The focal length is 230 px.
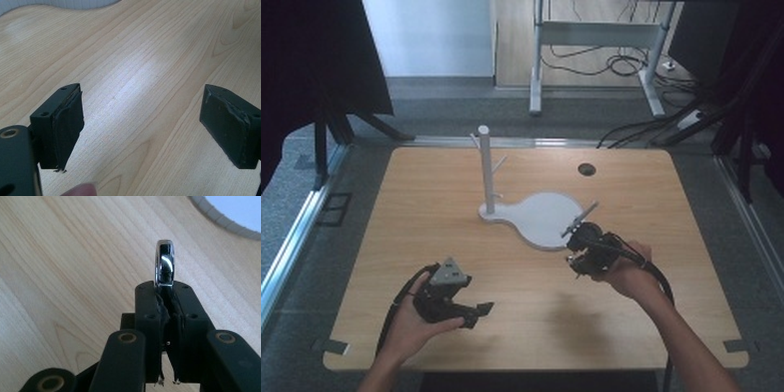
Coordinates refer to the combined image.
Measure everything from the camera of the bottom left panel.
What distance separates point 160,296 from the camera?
0.324ft

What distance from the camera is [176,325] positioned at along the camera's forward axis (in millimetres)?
83

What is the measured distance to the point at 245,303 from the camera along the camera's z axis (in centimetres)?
19.1

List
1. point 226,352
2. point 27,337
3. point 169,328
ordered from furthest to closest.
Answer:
point 27,337
point 169,328
point 226,352

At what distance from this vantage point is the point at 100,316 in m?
0.191

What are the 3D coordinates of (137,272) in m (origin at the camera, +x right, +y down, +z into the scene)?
(0.006, -0.018, 0.191)

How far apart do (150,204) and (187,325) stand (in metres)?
0.144

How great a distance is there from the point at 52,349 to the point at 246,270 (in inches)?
6.78

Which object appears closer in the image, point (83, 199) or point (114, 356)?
point (114, 356)

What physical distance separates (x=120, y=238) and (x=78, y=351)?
9.8 centimetres

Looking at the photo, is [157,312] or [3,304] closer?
[157,312]

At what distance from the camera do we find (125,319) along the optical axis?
0.306 feet

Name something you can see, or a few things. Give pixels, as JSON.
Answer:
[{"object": "small shiny silver metal ring", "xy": [164, 263]}]

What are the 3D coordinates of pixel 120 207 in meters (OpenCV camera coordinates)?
(-0.008, -0.073, 0.193)

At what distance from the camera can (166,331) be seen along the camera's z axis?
0.300 ft

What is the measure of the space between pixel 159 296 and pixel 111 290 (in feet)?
0.318

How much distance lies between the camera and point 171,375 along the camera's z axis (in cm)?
18.9

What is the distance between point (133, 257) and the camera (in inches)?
7.55
